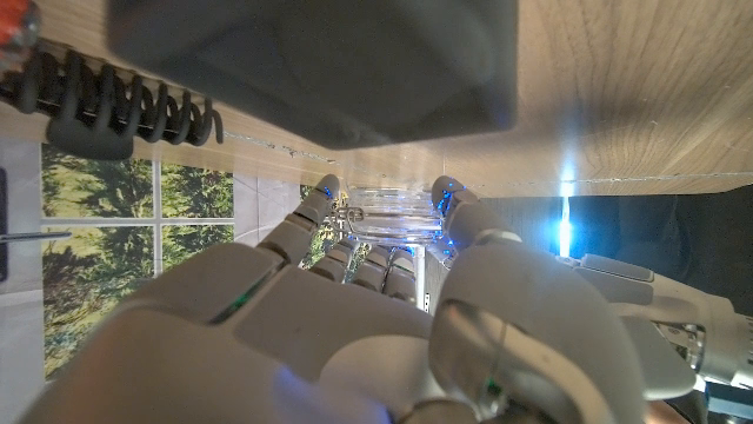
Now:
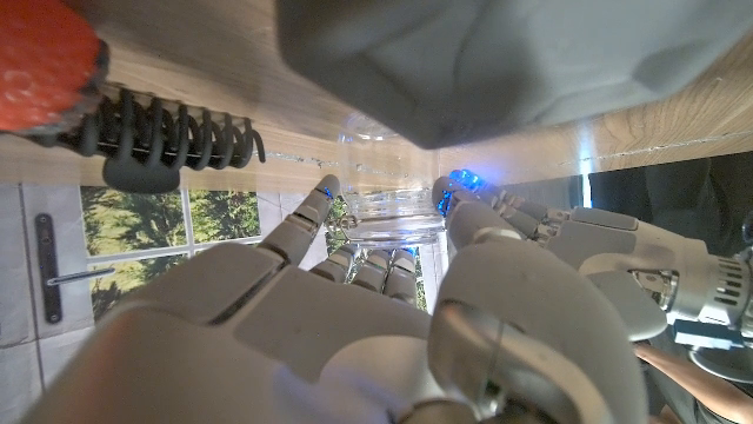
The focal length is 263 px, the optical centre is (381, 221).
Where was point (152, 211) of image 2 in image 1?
[119, 179]
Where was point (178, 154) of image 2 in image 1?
[128, 123]
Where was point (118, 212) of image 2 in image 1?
[81, 176]
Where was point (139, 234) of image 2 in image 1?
[102, 201]
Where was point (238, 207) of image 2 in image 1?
[212, 187]
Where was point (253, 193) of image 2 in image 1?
[229, 174]
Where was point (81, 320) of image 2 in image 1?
[28, 282]
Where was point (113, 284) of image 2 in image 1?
[68, 249]
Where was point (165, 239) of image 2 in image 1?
[130, 209]
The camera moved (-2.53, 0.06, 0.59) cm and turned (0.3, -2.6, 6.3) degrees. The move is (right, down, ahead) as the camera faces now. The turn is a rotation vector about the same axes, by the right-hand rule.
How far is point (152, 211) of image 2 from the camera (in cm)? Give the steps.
In image 1: (119, 179)
Lens distortion: small
Corrected for the turn = (119, 179) rotated by (-0.3, 2.6, -6.3) degrees = (139, 209)
Shift in x = 139 - 152 = -13 px
Pixels from centre = 139 - 381 = -242 px
Depth = (focal length × move right - pixels from centre × move ahead) / shift = (263 × (-2.53) - (-242) × 0.59) / (-13) = (-665.39 - (-142.78)) / (-13) = -522.61 / (-13) = 40.2 cm
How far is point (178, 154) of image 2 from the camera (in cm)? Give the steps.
In image 1: (128, 123)
Lens distortion: small
Corrected for the turn = (128, 123) rotated by (-0.3, 2.6, -6.3) degrees = (142, 155)
Shift in x = 142 - 178 = -36 px
Pixels from centre = 142 - 381 = -239 px
Depth = (focal length × move right - pixels from centre × move ahead) / shift = (263 × (-2.53) - (-239) × 0.59) / (-36) = (-665.39 - (-141.01)) / (-36) = -524.38 / (-36) = 14.6 cm
